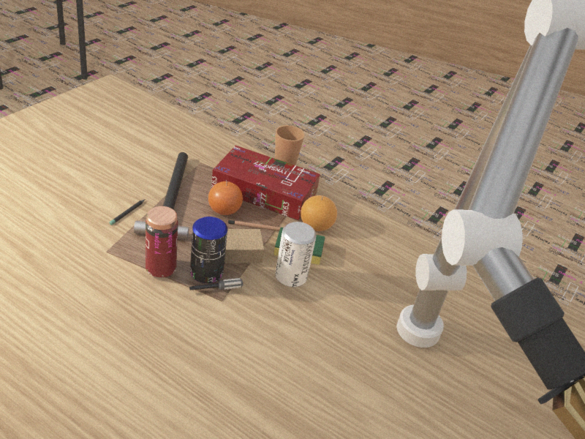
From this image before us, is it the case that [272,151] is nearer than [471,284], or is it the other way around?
[471,284]

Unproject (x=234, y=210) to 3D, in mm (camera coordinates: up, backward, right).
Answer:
(20, -1430, -127)

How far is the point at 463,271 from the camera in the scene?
3.742 ft

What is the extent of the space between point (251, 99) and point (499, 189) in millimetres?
2551

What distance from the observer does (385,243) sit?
1461mm

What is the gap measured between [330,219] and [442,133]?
194.2 centimetres

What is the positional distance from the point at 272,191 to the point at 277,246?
0.153 metres

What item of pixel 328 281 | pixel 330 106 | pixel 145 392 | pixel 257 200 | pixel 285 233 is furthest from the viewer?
pixel 330 106

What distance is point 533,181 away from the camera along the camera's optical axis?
297.2 cm

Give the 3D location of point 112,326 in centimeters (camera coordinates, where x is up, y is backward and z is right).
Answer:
(-19.2, -117.2, -32.3)

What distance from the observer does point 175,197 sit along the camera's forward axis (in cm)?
145.0

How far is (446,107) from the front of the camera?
3.415 metres

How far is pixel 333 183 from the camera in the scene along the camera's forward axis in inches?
108.08

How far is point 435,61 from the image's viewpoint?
12.656 feet

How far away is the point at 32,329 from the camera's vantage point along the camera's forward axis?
3.749ft

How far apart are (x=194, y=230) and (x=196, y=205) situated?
0.256 m

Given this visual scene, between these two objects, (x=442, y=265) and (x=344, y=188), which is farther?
(x=344, y=188)
